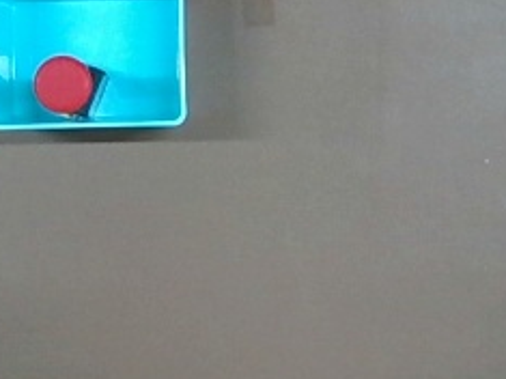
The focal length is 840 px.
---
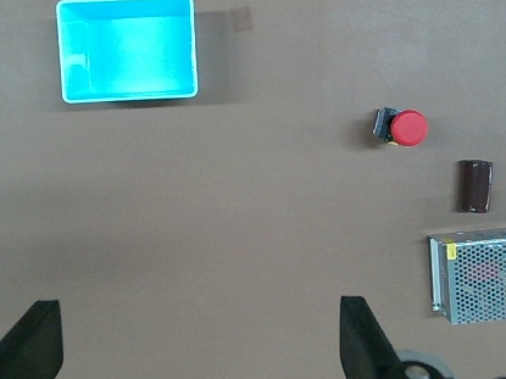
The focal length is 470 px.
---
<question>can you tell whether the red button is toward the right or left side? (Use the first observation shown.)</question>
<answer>left</answer>
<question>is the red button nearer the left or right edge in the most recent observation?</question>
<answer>right</answer>
